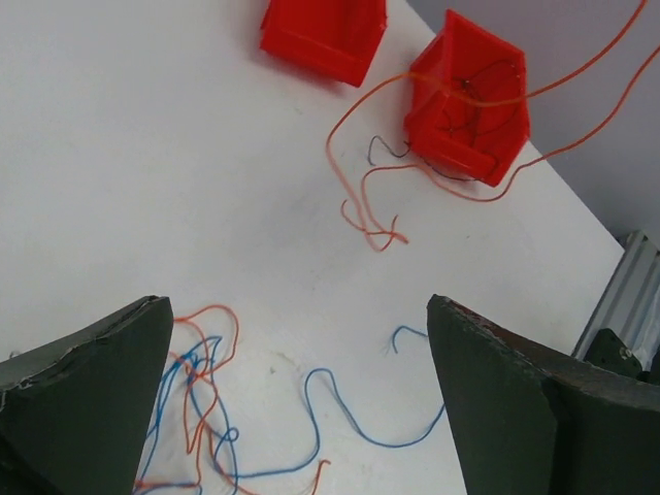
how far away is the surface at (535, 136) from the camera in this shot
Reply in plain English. The surface at (535, 136) is at a depth of 0.697m.
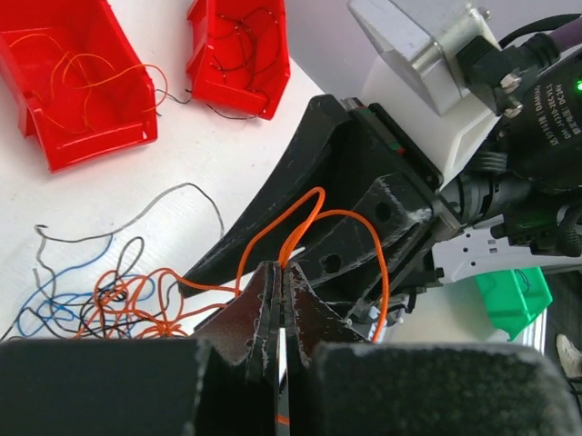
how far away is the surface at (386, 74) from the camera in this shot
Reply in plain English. The surface at (386, 74) is at a depth of 0.161m.
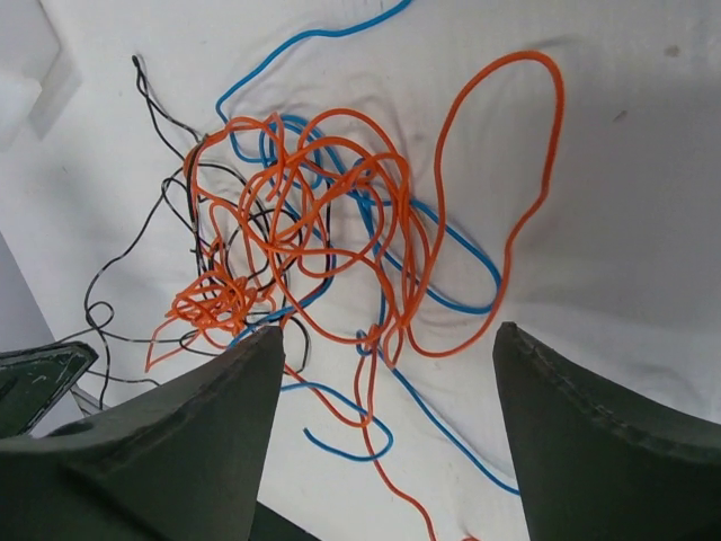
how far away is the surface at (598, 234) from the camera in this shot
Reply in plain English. The surface at (598, 234) is at a depth of 0.133m.
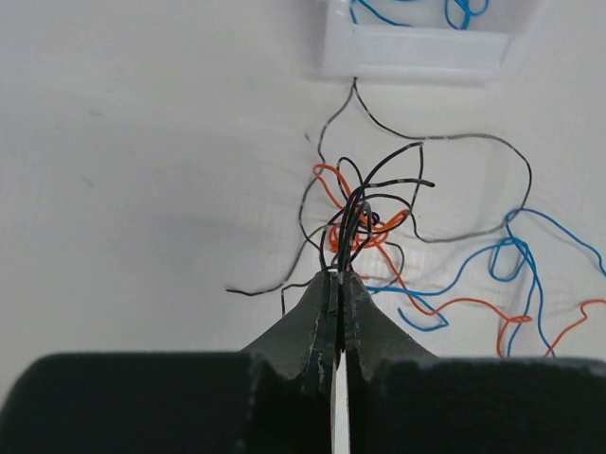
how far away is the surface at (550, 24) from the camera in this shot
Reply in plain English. The surface at (550, 24) is at a depth of 0.272m.
